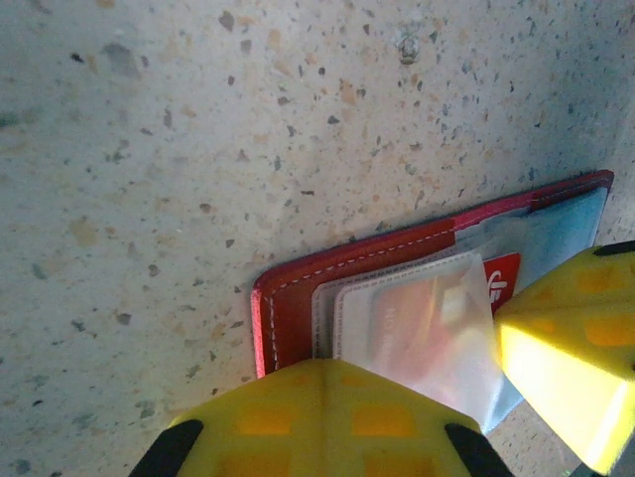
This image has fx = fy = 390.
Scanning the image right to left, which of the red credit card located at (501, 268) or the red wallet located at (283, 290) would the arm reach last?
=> the red wallet
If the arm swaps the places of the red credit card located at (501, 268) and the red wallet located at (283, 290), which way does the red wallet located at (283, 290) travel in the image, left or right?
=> right
